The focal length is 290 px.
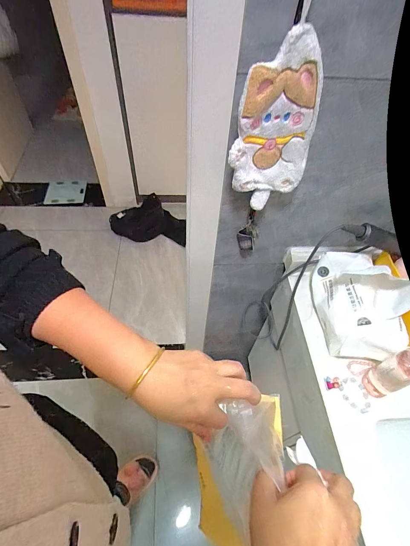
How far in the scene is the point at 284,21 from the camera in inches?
13.31

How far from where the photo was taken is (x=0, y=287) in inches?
11.39

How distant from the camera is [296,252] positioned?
2.249ft

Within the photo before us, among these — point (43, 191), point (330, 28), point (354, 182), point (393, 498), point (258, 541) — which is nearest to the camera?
point (258, 541)

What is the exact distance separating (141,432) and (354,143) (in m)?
1.232

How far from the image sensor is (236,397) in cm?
28.7

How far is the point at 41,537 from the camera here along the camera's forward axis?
155mm

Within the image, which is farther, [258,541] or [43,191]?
[43,191]

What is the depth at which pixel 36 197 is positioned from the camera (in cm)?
223.0

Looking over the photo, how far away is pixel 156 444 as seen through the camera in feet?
3.796

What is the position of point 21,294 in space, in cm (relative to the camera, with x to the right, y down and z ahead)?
(-19.0, 2.2, 29.9)

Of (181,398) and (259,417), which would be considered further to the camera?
(259,417)

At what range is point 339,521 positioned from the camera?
9.21 inches

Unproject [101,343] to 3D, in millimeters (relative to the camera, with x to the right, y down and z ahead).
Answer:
(-103, 71, 289)

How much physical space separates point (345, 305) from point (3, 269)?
0.552m

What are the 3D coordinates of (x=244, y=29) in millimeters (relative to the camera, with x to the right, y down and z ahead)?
(46, -285, 337)

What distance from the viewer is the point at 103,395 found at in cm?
127.8

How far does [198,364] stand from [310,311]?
0.424 metres

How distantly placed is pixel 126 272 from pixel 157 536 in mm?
1160

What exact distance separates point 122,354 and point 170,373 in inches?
2.06

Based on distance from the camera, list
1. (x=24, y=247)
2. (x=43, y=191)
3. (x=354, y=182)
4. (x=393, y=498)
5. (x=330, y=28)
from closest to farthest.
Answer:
(x=24, y=247)
(x=330, y=28)
(x=354, y=182)
(x=393, y=498)
(x=43, y=191)

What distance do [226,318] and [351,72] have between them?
0.687m

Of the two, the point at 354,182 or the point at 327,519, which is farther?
the point at 354,182
